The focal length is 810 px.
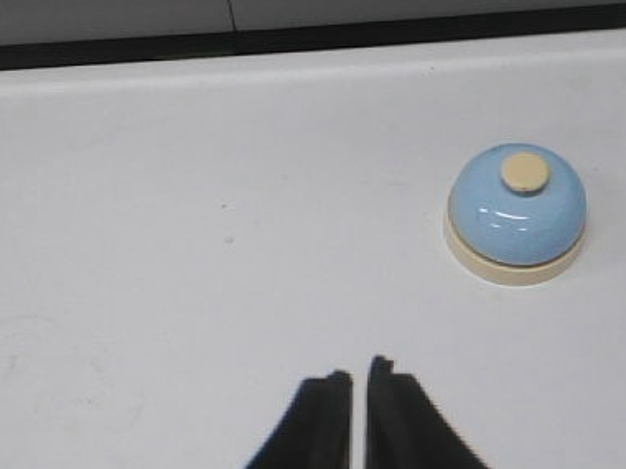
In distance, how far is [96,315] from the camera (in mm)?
368

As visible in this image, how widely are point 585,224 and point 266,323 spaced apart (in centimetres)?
14.7

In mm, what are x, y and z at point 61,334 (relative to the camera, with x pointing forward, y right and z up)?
(365, -111, -44)

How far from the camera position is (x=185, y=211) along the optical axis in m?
0.393

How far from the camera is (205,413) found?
33.9 centimetres

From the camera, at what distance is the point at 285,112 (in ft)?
1.374

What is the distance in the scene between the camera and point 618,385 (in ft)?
1.074

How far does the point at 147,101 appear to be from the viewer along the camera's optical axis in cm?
43.1

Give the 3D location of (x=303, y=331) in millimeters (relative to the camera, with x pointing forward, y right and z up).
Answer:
(354, -4, -43)

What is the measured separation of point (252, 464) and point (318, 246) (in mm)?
284

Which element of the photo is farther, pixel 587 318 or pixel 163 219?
pixel 163 219

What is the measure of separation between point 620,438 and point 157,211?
231mm

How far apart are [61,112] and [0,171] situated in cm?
4.4

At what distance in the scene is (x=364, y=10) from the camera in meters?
0.426

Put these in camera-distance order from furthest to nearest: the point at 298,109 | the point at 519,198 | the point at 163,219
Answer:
the point at 298,109
the point at 163,219
the point at 519,198

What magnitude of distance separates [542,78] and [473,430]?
19.2 cm

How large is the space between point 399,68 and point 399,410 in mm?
343

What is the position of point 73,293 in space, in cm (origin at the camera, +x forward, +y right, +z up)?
(37.5, -10.9, -2.7)

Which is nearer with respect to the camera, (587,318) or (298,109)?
(587,318)

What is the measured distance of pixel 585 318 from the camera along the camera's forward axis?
0.344 m

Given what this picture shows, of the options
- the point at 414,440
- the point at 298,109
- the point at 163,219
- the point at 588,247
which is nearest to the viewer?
the point at 414,440

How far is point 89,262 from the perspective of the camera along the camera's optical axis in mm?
383

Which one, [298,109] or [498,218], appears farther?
[298,109]
